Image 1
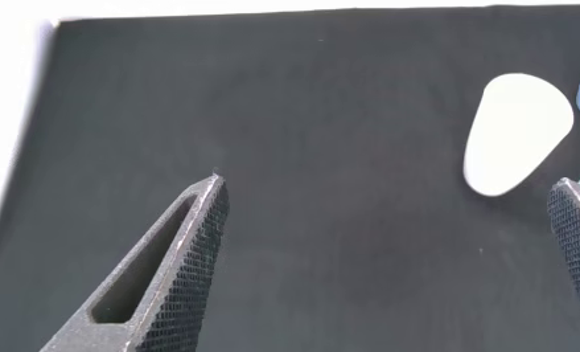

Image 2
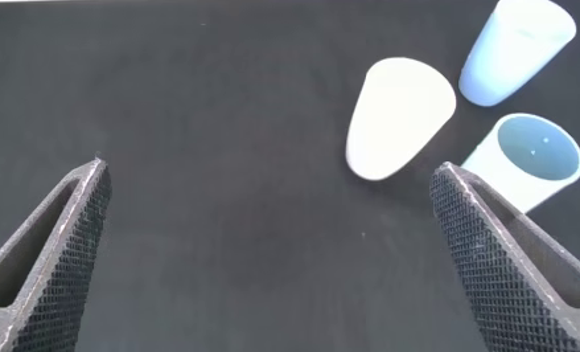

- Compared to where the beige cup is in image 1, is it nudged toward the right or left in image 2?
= left
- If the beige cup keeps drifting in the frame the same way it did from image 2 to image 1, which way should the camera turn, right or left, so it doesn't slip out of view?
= right
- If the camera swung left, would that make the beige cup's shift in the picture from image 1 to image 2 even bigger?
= no
